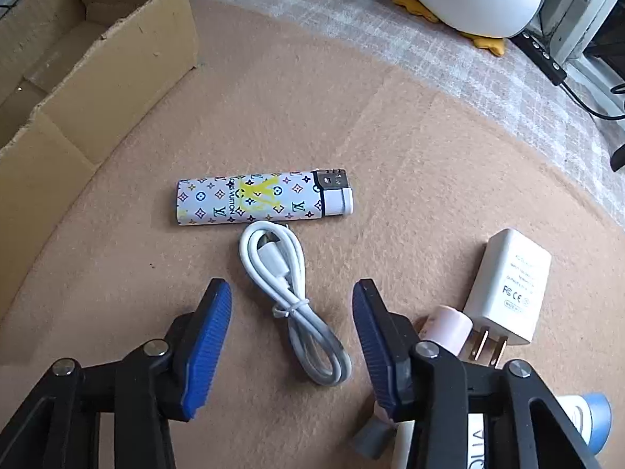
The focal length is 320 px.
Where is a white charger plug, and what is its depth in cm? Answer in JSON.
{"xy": [511, 289], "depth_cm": 11.5}
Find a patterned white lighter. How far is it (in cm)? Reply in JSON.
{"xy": [258, 200], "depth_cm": 14.5}
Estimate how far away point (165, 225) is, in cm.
15.0
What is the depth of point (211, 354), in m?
0.088
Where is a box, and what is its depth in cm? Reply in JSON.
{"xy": [42, 132], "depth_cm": 10.8}
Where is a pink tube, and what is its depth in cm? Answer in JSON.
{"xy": [443, 324], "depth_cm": 11.5}
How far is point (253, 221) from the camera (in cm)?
14.6
